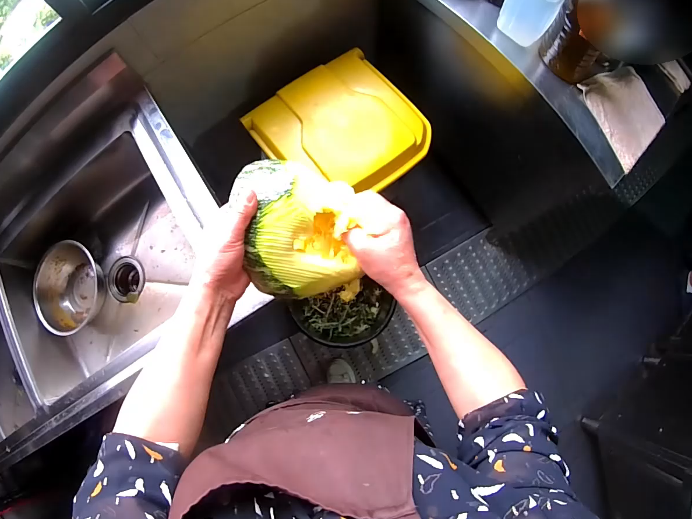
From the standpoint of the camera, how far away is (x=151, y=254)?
786 mm

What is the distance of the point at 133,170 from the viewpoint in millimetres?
767

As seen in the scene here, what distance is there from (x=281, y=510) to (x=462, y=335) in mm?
239

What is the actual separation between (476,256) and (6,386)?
1.822 metres

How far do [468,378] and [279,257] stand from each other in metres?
0.233

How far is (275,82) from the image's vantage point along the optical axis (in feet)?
3.344

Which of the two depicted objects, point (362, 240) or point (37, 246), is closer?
point (362, 240)

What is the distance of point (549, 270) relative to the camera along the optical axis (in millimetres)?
1366

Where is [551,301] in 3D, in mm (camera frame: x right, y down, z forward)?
(901, 165, 1358)

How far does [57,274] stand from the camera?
2.416 ft

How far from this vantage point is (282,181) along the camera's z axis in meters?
0.366

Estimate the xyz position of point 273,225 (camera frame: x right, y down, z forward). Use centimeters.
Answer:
(-7.3, -3.5, 35.7)

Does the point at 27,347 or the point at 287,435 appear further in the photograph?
the point at 27,347

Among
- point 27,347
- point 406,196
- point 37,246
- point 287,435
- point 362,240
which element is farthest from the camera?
point 406,196

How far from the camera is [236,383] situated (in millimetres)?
1268

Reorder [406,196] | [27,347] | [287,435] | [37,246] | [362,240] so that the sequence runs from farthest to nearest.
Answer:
[406,196] > [37,246] > [27,347] > [362,240] > [287,435]

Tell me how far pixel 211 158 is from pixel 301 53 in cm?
46.3

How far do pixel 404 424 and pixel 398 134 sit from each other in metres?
0.745

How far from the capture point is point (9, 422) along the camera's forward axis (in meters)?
0.688

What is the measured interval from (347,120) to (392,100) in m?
0.144

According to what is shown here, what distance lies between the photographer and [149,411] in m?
0.280

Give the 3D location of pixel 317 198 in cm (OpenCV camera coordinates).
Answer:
(-2.9, -6.5, 37.9)
